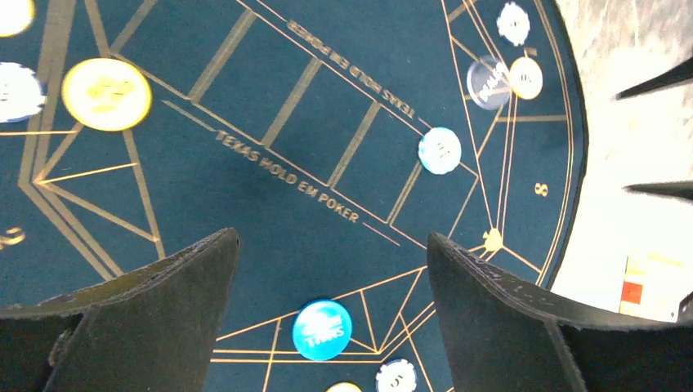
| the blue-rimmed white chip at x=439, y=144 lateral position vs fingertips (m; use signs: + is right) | +0.092 |
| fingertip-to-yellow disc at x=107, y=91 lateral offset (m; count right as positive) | -0.164 |
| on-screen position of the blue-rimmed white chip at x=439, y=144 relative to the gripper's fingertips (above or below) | above |
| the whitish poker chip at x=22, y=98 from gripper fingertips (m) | 0.242 |
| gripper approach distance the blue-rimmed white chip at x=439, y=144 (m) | 0.166 |
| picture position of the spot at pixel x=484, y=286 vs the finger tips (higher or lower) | lower |
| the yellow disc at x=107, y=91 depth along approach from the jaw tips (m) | 0.132 |
